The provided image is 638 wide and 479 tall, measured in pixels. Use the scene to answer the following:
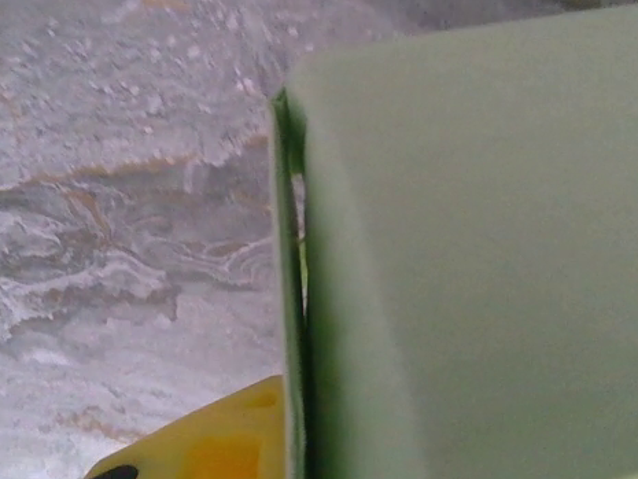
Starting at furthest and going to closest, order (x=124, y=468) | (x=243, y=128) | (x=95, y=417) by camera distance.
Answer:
(x=95, y=417) → (x=243, y=128) → (x=124, y=468)

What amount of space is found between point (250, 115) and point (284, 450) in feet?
0.40

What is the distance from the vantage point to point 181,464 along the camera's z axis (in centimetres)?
6.7

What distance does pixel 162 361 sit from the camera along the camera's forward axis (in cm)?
22.7

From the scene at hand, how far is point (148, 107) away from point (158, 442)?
0.13 meters

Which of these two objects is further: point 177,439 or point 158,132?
point 158,132

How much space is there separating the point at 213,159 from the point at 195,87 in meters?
0.03

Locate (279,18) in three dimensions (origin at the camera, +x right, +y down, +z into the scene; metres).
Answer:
(-0.012, -0.064, 0.152)

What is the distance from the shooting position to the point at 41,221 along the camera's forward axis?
0.20 metres

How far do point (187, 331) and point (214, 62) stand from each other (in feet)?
0.35

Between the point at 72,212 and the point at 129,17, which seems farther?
the point at 72,212

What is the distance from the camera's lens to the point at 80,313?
22.1 centimetres

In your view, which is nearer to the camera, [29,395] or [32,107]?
[32,107]

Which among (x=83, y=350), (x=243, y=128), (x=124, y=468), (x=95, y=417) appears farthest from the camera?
(x=95, y=417)

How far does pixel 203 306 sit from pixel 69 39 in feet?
0.35

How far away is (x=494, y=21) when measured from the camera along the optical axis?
0.475 ft

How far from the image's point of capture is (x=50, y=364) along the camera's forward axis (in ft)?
0.78

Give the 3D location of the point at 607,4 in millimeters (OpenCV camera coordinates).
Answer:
(76, -62, 139)

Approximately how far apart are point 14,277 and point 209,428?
0.18 metres

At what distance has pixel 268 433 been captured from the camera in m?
0.07

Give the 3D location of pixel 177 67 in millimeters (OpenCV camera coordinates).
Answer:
(-44, -54, 164)

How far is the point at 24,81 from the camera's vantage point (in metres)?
0.17

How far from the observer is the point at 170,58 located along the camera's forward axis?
16.3 cm
